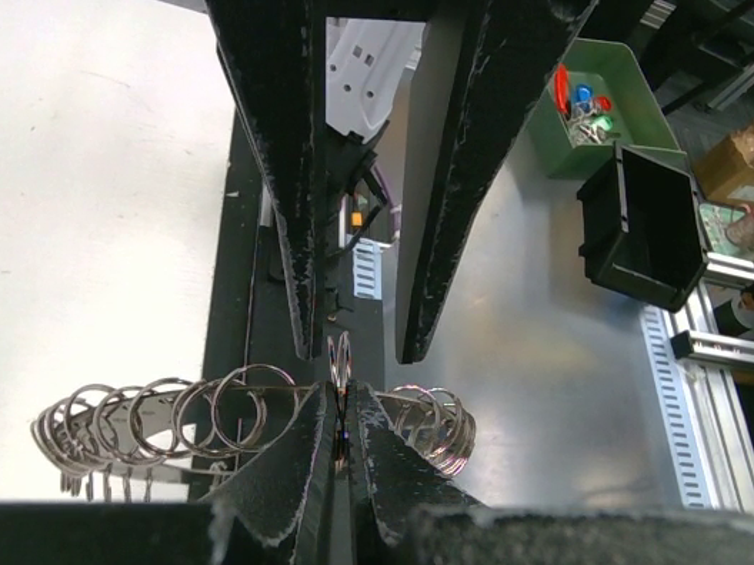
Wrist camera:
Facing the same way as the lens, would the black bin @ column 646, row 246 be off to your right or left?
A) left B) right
B
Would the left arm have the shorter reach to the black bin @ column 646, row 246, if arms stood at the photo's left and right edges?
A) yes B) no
B
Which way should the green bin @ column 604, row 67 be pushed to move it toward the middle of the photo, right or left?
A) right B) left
B
